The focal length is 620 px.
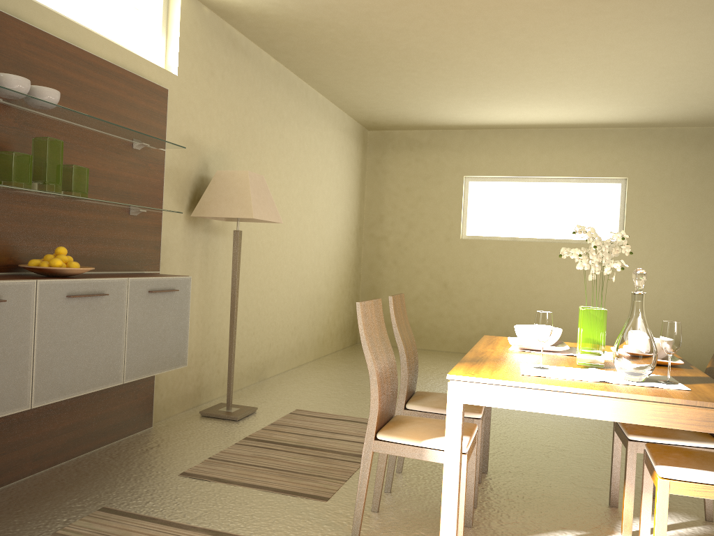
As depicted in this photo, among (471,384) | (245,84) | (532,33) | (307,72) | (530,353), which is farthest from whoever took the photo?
(307,72)

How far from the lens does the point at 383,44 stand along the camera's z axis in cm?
516

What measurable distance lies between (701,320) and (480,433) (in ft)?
18.5

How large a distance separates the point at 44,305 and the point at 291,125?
12.5 ft

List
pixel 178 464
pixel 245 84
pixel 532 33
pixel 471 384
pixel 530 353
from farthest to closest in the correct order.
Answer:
pixel 245 84, pixel 532 33, pixel 178 464, pixel 530 353, pixel 471 384

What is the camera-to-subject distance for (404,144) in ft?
28.0

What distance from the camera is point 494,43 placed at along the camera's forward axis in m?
5.01

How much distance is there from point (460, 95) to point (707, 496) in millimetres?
5095

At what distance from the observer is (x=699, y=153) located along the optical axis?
745 centimetres

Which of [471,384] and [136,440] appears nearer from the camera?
[471,384]

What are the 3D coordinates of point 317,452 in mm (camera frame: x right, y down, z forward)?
(-241, 1128, 3783)

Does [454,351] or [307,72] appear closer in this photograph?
[307,72]

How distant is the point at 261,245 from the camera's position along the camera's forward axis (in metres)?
5.66

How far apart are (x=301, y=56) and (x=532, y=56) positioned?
2026mm

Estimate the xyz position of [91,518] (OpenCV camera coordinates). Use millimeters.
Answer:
(-1161, 1097, 2707)

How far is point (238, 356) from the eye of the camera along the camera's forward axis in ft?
17.5

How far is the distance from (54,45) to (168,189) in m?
1.26

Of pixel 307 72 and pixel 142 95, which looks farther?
pixel 307 72

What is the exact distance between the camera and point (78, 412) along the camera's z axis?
3.47 metres

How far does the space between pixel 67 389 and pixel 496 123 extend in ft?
20.7

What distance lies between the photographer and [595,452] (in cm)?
410

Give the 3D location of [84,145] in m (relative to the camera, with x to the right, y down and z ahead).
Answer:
(-1.50, -0.67, 3.40)

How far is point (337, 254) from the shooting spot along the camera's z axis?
25.3ft
